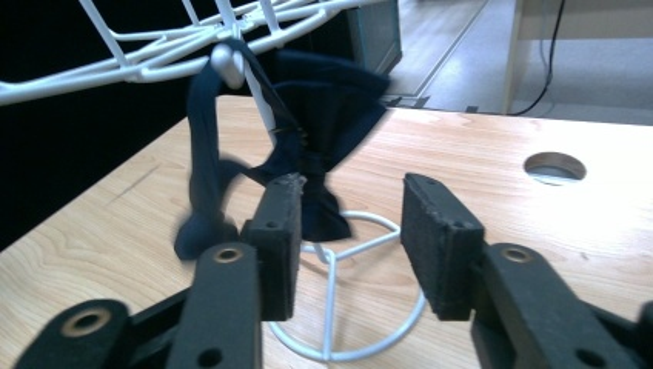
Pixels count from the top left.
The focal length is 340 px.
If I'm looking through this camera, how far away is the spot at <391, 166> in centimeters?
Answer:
Approximately 36.3 cm.
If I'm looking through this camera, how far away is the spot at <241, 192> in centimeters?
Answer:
Approximately 38.8 cm.
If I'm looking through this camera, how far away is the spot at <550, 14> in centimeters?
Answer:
Approximately 112.2 cm.
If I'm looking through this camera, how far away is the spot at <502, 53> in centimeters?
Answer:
Approximately 188.8 cm.
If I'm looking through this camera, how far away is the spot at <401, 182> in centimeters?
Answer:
Approximately 34.2 cm.
